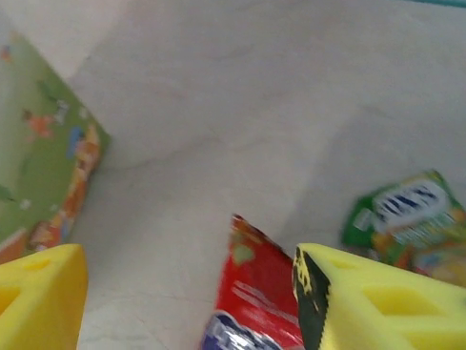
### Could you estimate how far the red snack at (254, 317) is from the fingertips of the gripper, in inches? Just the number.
9.2

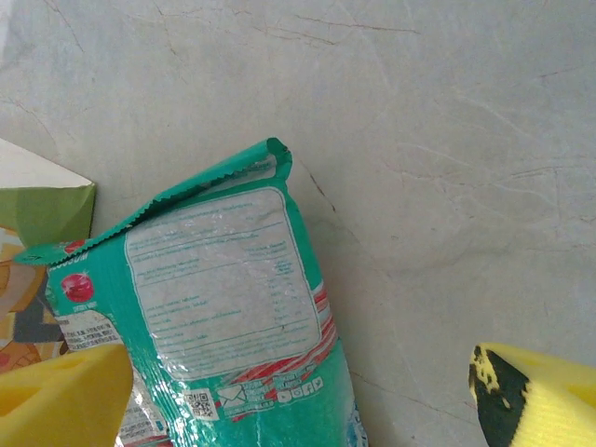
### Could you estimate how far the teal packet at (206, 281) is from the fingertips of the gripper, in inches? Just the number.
1.7

